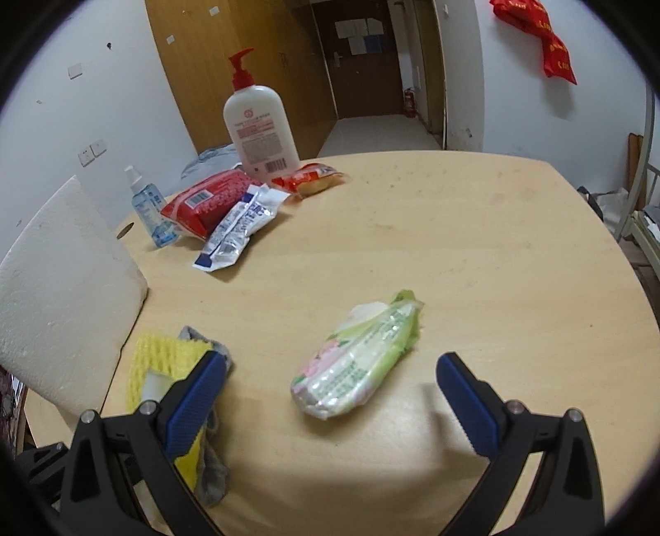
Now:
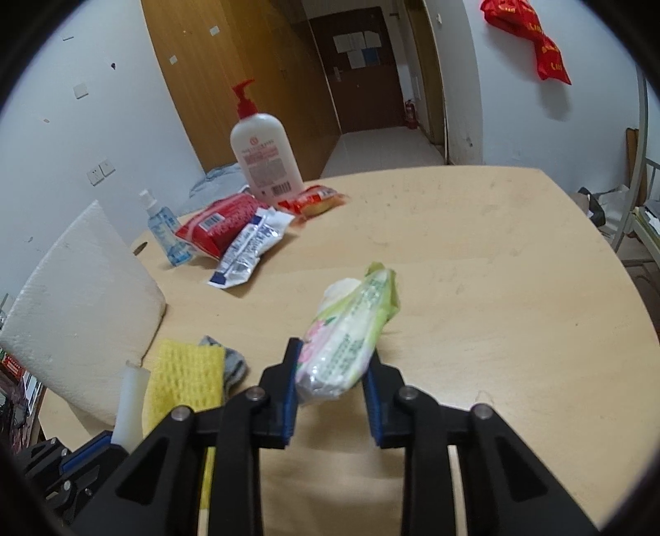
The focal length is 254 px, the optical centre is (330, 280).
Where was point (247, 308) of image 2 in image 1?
[235, 294]
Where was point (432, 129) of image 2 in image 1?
[430, 118]
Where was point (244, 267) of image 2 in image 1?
[232, 248]
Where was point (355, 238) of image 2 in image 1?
[355, 220]
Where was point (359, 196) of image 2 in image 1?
[359, 176]
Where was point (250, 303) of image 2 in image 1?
[238, 289]
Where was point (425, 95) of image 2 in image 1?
[425, 84]
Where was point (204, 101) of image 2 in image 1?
[200, 81]
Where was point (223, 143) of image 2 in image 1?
[218, 126]
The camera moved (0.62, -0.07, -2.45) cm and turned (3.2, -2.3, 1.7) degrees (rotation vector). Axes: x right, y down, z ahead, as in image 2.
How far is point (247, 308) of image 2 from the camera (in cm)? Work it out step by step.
Match in image 1: (235, 294)
Lens distortion: small
Without the rotation = (235, 294) rotated by (-3.2, 2.3, -1.7) degrees = (247, 311)
Parallax in y = 311 - 308 = 3 px, too small to triangulate
Depth by eye ≈ 23.6 cm
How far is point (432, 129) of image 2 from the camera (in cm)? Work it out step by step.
Match in image 1: (430, 118)
Lens distortion: too large to triangulate
Depth by eye ≈ 228.5 cm
